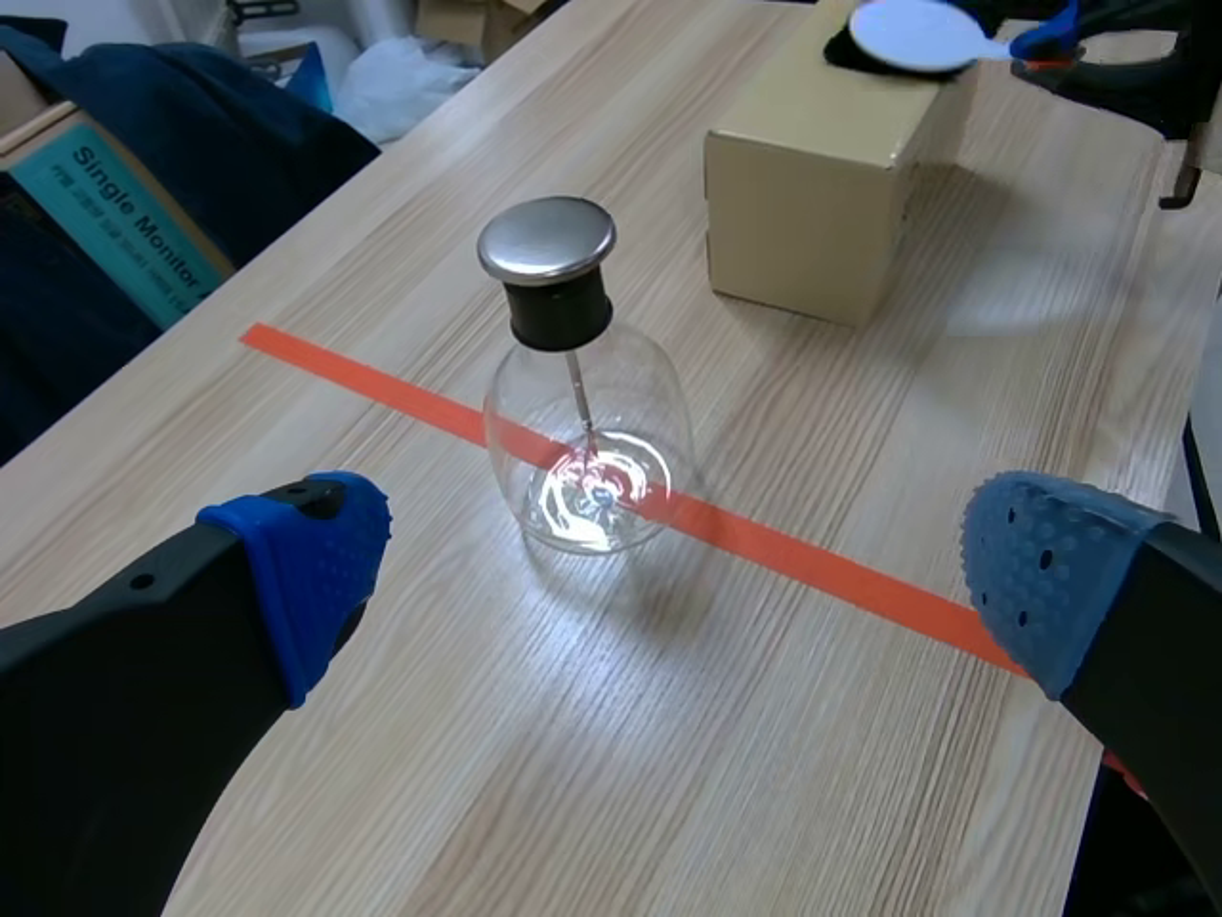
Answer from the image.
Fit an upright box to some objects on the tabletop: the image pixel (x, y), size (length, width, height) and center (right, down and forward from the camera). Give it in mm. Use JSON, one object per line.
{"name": "clear glass bottle", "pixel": [587, 419], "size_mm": [83, 57, 156], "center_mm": [-12, -20, 315]}

